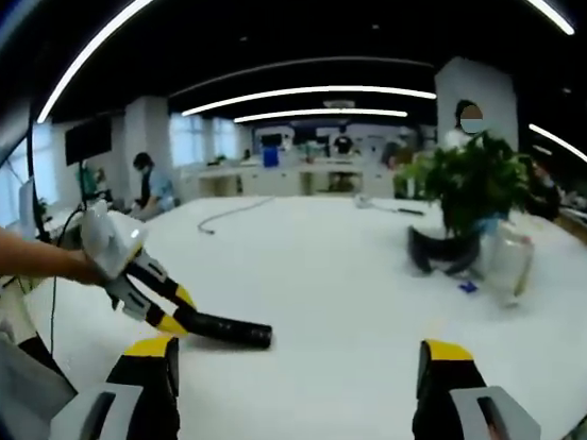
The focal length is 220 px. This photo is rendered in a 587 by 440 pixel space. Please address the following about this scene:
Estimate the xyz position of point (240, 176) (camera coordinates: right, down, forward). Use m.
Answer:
(-0.696, -0.574, 2.893)

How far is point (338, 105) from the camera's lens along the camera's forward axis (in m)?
3.93

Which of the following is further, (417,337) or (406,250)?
(406,250)

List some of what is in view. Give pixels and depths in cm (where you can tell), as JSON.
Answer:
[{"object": "remote", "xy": [227, 330], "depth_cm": 27.0}, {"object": "clear jar", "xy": [509, 268]}, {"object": "potted plant", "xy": [473, 191], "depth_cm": 35.9}]

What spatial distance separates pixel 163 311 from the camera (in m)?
0.24

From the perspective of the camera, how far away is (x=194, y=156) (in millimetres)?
4125

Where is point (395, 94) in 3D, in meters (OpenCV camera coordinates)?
(1.886, -2.406, 3.447)

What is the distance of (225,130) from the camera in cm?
439.3

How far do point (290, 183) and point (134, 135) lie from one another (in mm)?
2965

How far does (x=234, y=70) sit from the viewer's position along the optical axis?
3.21 m

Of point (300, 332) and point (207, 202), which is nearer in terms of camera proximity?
point (300, 332)

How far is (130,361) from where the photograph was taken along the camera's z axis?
60mm

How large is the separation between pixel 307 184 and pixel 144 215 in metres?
2.01

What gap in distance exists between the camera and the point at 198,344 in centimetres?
27.7

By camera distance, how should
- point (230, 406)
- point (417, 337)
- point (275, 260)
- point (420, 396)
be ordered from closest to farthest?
point (420, 396) → point (230, 406) → point (417, 337) → point (275, 260)

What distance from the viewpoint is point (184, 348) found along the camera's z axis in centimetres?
26.7

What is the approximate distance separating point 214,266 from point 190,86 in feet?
14.11

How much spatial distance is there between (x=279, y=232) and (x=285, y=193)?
210.7 centimetres
